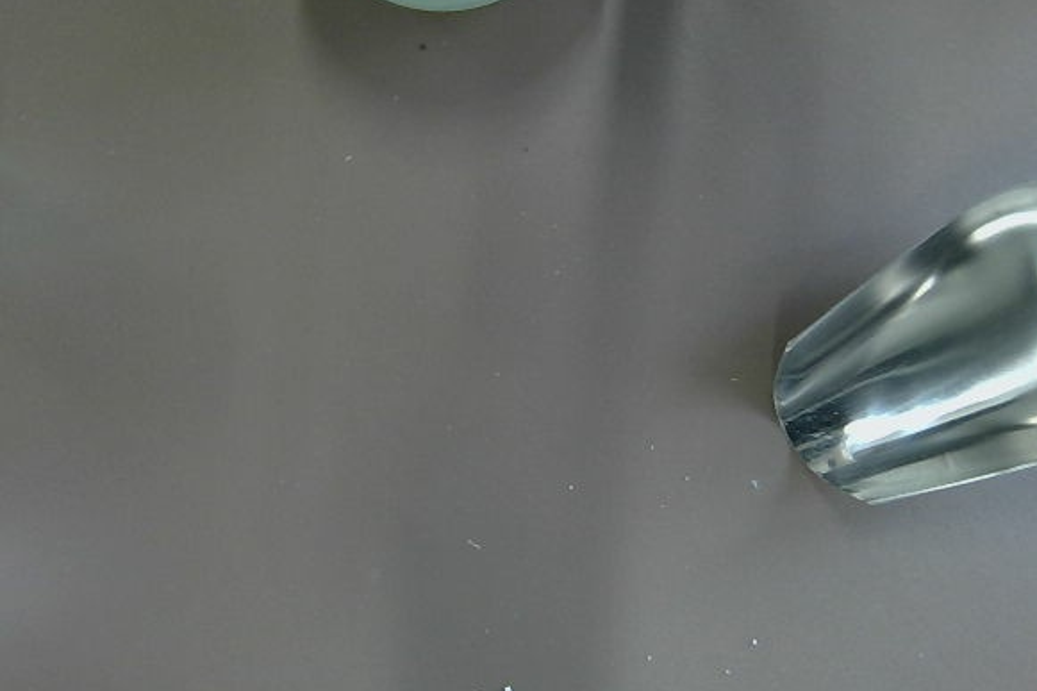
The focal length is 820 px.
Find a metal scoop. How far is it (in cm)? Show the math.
Pixel: (975, 343)
Opposite edges: (938, 230), (1002, 474)
Size in pixels = sqrt((1002 - 938)^2 + (474 - 230)^2) = 252 px
Physical size: about 9.4 cm
Depth = focal length * physical size / size in pixels = 820 * 9.4 / 252 = 30.6 cm
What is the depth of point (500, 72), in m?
0.357
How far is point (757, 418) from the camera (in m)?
0.337
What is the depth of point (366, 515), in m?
0.349
